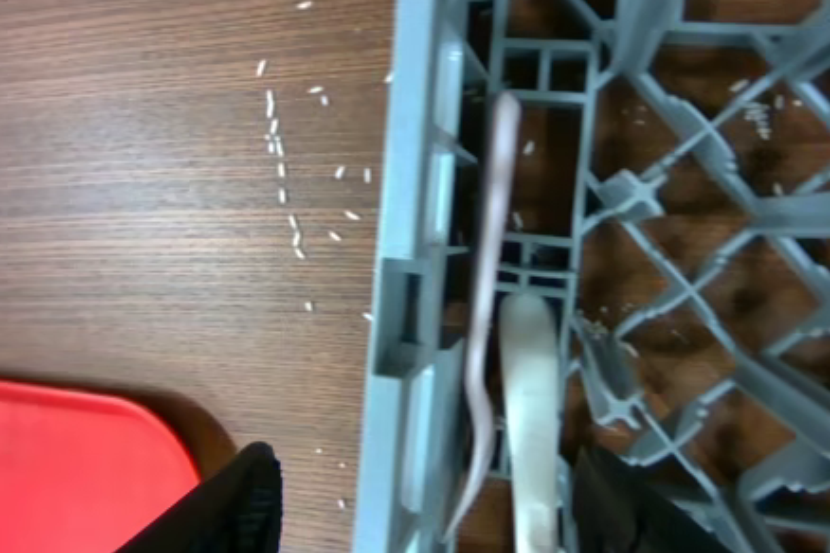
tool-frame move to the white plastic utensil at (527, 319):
right 3.7 centimetres, then down 4.8 centimetres, then forward 12.6 centimetres
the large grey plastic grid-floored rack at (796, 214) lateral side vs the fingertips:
right
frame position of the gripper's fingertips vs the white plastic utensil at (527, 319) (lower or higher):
lower
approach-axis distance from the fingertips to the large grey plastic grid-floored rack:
12.6 centimetres
